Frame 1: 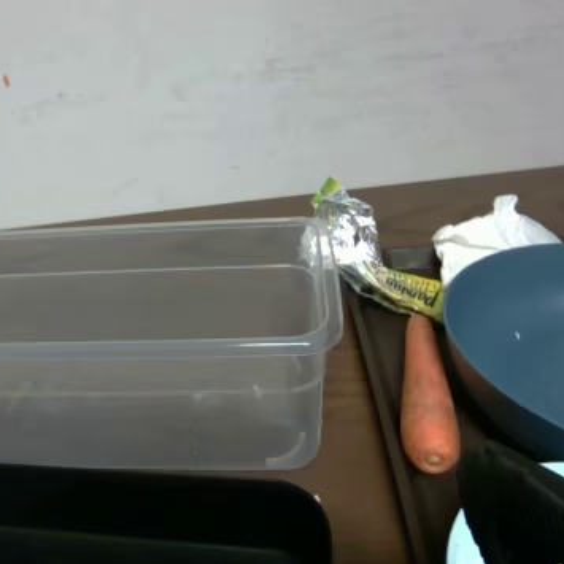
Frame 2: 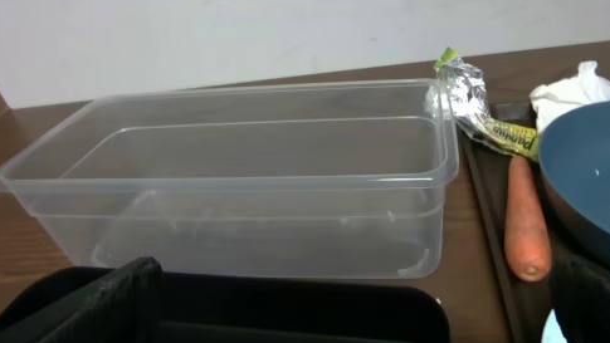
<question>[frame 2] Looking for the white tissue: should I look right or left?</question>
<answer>right</answer>
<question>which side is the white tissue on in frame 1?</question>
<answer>right</answer>
